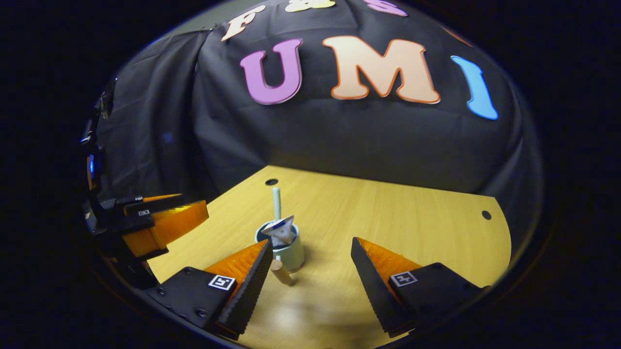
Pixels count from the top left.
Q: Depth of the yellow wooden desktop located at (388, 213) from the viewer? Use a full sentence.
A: The range from the camera to the yellow wooden desktop located at (388, 213) is 41.2 centimeters.
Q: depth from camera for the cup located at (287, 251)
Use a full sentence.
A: The estimated depth of the cup located at (287, 251) from the camera is 23.1 centimeters.
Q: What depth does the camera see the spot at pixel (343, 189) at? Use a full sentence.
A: The z-distance from the camera to the spot at pixel (343, 189) is 56.0 centimeters.
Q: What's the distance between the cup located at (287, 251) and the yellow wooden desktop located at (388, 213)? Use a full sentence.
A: Measured point to point, the cup located at (287, 251) and the yellow wooden desktop located at (388, 213) are 32.5 centimeters apart.
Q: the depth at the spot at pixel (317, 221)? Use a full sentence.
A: The camera sees the spot at pixel (317, 221) at a depth of 42.6 centimeters.
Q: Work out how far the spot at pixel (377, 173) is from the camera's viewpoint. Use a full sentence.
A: In camera coordinates, the spot at pixel (377, 173) has a depth of 52.6 centimeters.
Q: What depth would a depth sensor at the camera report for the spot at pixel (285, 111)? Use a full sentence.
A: The depth of the spot at pixel (285, 111) is 54.3 centimeters.
